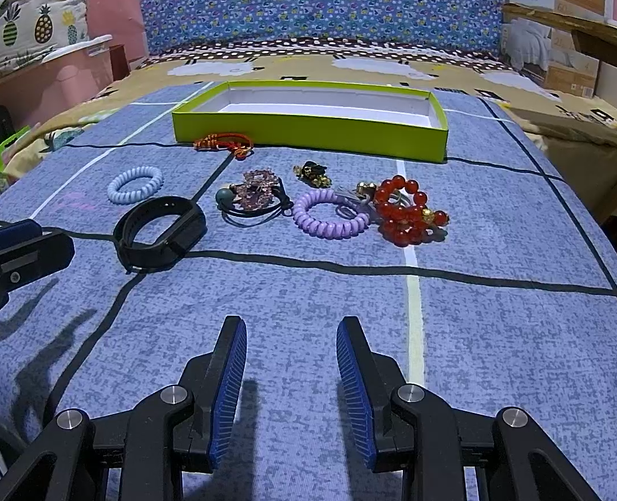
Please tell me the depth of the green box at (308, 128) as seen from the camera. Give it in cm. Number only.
31.1
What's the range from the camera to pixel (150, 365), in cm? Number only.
14.4
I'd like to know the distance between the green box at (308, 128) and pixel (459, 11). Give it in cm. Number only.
145.7
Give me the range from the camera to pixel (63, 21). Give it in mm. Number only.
779
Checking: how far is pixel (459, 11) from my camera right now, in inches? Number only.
46.9
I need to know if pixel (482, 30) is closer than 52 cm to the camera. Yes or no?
no
